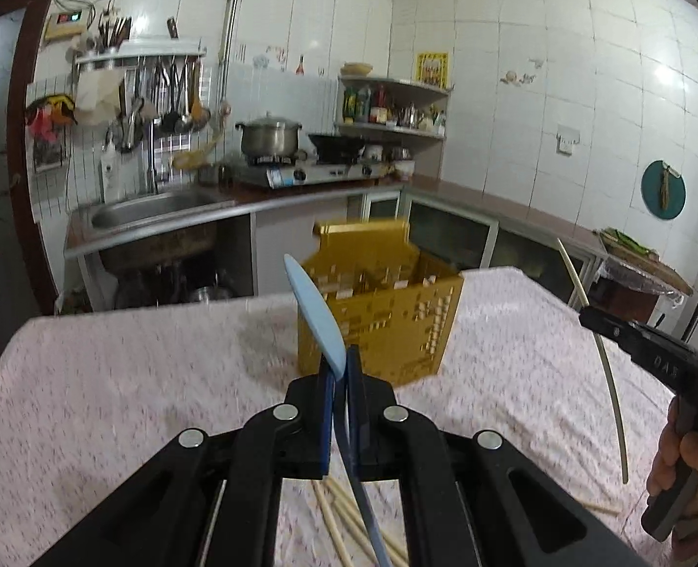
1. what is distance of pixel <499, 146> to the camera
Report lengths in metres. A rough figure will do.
1.60
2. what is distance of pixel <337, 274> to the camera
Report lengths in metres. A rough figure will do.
0.31
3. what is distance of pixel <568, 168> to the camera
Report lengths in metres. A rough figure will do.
1.35
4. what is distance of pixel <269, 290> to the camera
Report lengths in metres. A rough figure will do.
1.19
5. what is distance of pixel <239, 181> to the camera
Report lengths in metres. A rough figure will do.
1.19
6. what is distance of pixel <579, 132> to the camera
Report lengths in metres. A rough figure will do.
1.21
